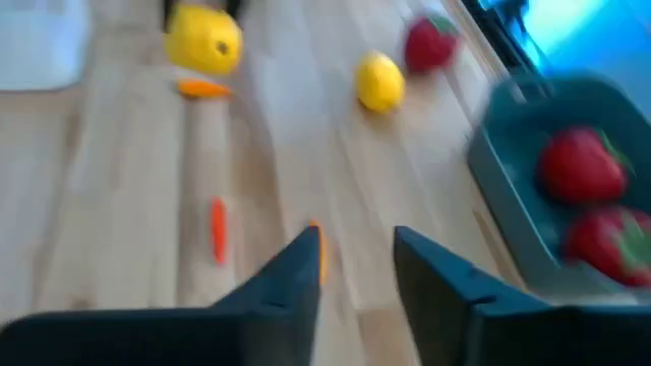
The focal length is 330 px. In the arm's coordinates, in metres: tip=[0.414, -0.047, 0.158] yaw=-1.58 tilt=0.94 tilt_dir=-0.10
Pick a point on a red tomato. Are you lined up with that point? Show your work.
Red tomato: pixel (582, 173)
Where the gripper would land if lowered straight down: (318, 327)
Gap right in the image ≈ 0.226 m
Gap up in the image ≈ 0.121 m
Image right, in the arm's axes = (cos(yaw), sin(yaw)) = (cos(-1.58), sin(-1.58)) = (-0.009, -1.000)
Image up, in the arm's axes = (-sin(yaw), cos(yaw)) = (1.000, -0.009)
Move = gap right × image right + gap up × image up = 0.226 × (-0.009, -1.000) + 0.121 × (1.000, -0.009) = (0.119, -0.227) m
Target = tip + move = (0.414, -0.047) + (0.119, -0.227) = (0.533, -0.274) m
Length of the move = √(0.119² + (-0.227)²) = 0.256 m
Lined up (within 0.02 m)? 0.256 ≥ 0.02, so no
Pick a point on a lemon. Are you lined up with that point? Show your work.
Lemon: pixel (380, 80)
Where the gripper would land if lowered straight down: (318, 327)
Gap right in the image ≈ 0.055 m
Gap up in the image ≈ 0.227 m
Image right, in the arm's axes = (cos(yaw), sin(yaw)) = (cos(-1.58), sin(-1.58)) = (-0.009, -1.000)
Image up, in the arm's axes = (-sin(yaw), cos(yaw)) = (1.000, -0.009)
Move = gap right × image right + gap up × image up = 0.055 × (-0.009, -1.000) + 0.227 × (1.000, -0.009) = (0.227, -0.057) m
Target = tip + move = (0.414, -0.047) + (0.227, -0.057) = (0.641, -0.104) m
Length of the move = √(0.227² + (-0.057)²) = 0.234 m
Lined up (within 0.02 m)? 0.234 ≥ 0.02, so no
